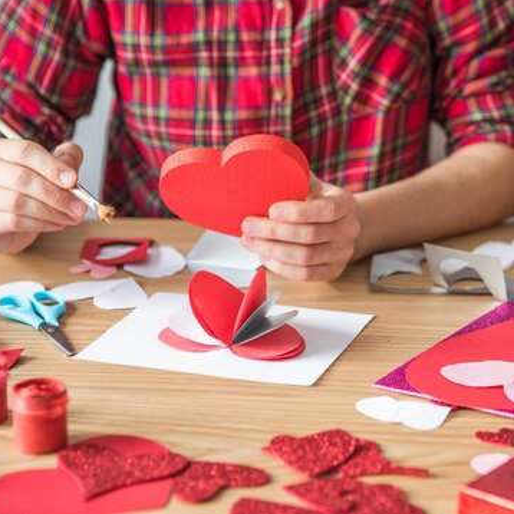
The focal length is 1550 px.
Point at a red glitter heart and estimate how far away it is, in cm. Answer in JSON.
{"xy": [115, 467], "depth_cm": 93.9}
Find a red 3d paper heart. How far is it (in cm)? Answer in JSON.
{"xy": [233, 181], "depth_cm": 118.2}
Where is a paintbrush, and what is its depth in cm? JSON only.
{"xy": [15, 135], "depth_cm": 127.2}
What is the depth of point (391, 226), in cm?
138.3
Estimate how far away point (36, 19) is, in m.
1.57
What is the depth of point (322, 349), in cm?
112.6
